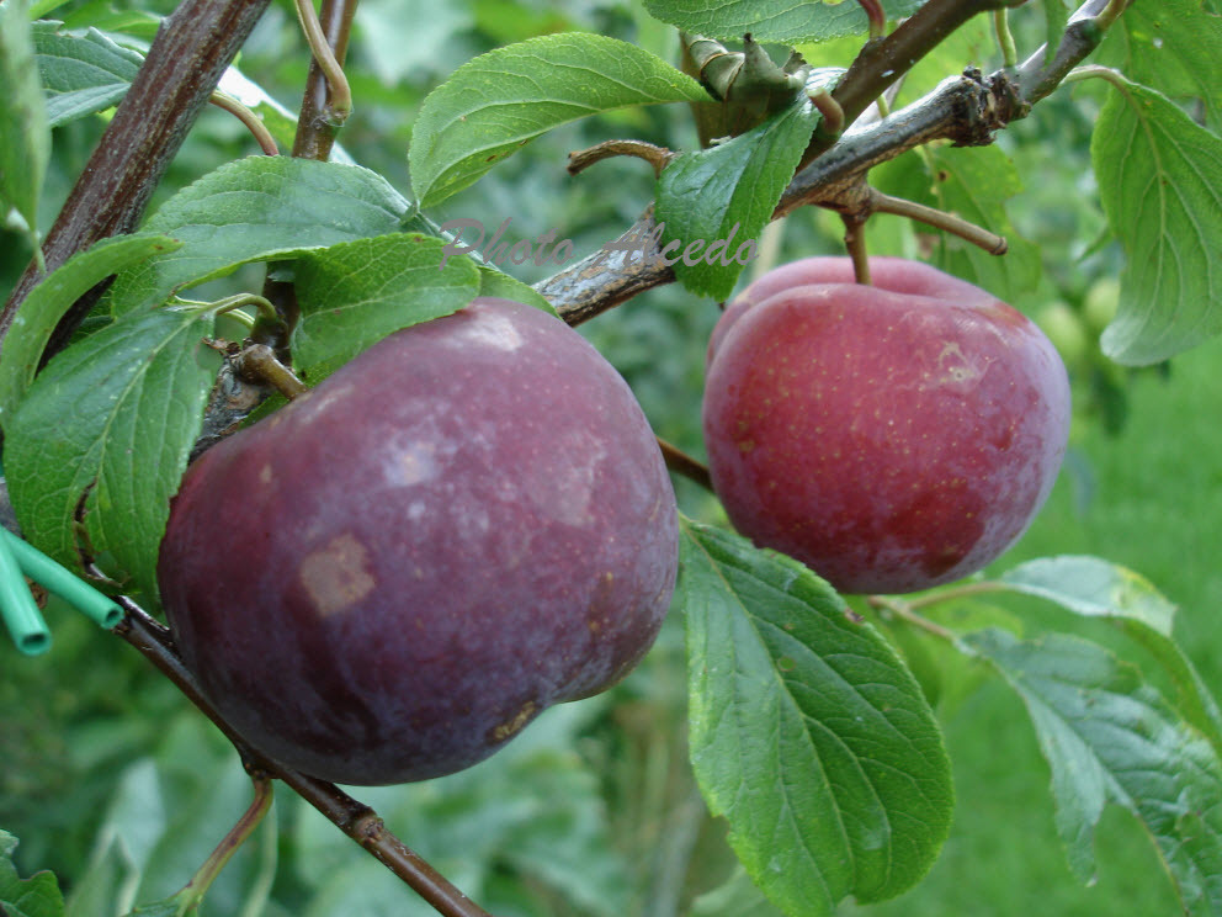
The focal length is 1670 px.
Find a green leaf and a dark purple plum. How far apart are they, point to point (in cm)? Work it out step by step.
Green leaf: pixel (258, 222), depth ≈ 17.1 cm
Dark purple plum: pixel (424, 550), depth ≈ 15.9 cm
Difference in the image plane ≈ 3.8 cm
Depth difference = 17.1 − 15.9 = 1.2 cm
Distance = √(difference in the image plane² + depth difference²) = √(3.8² + 1.2²) = 4.0 cm
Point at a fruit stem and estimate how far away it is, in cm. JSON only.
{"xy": [938, 221], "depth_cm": 21.9}
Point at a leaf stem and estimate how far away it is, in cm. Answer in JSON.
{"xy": [620, 150], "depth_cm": 20.4}
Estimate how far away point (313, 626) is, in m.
0.160
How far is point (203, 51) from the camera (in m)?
0.175
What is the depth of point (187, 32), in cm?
17.5
